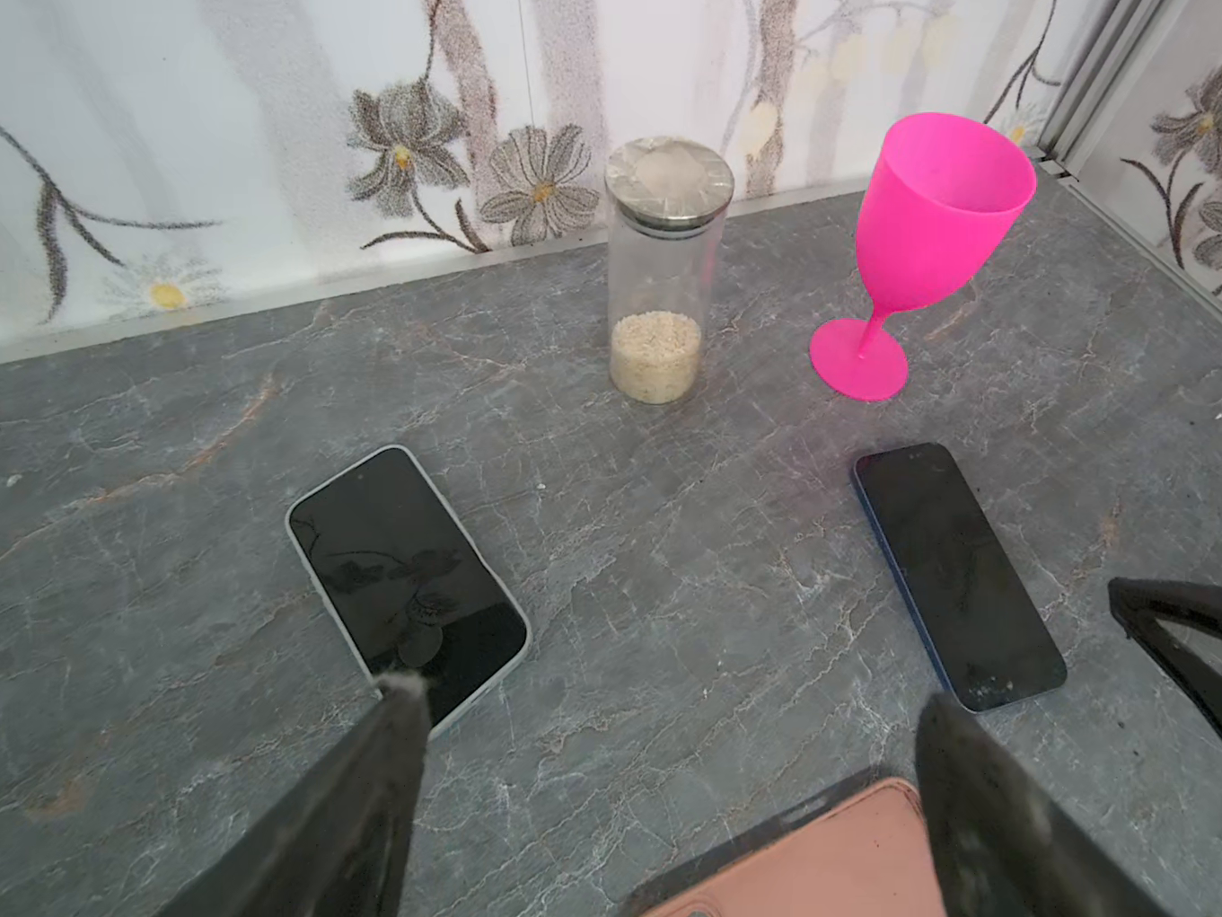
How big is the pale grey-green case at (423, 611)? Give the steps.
Actual size: about 14.9 cm
Edges: (330, 479), (481, 693)
Apparent size = sqrt((481 - 330)^2 + (693 - 479)^2) = 262 px
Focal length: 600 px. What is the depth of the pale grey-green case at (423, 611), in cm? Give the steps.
Depth = focal length * actual size / apparent size = 600 * 14.9 / 262 = 34.1 cm
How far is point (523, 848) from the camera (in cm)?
27.0
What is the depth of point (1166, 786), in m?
0.305
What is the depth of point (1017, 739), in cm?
31.3
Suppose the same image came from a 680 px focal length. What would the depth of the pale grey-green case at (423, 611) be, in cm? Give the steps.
Depth = focal length * actual size / apparent size = 680 * 14.9 / 262 = 38.7 cm
